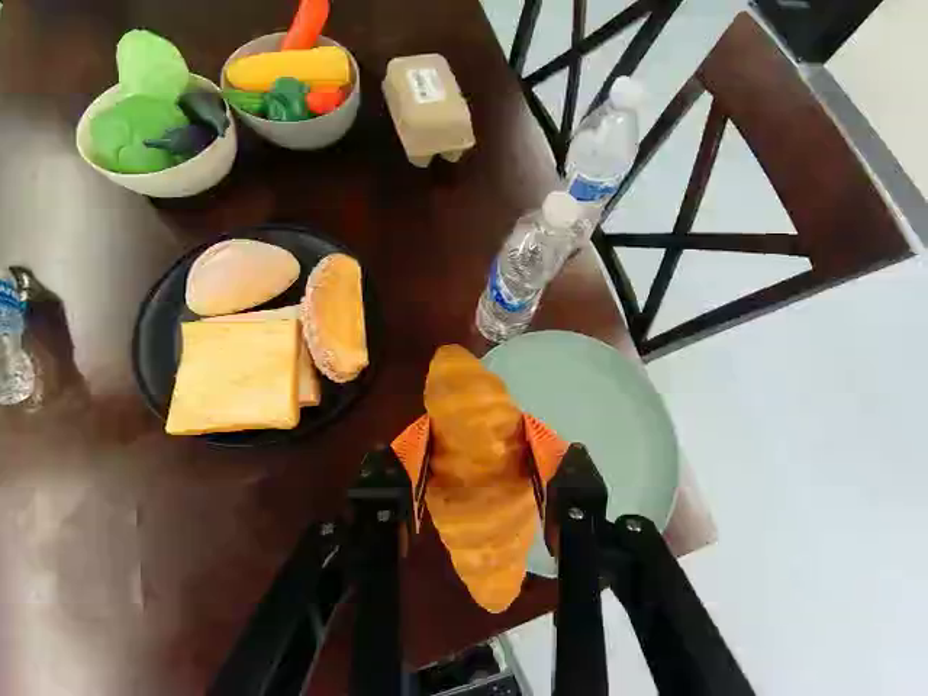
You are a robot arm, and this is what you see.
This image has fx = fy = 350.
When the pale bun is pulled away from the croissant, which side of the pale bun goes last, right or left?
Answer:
right
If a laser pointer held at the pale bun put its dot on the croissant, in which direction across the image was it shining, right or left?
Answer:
right
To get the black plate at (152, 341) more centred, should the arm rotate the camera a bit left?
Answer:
yes
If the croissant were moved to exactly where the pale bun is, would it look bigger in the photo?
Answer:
no
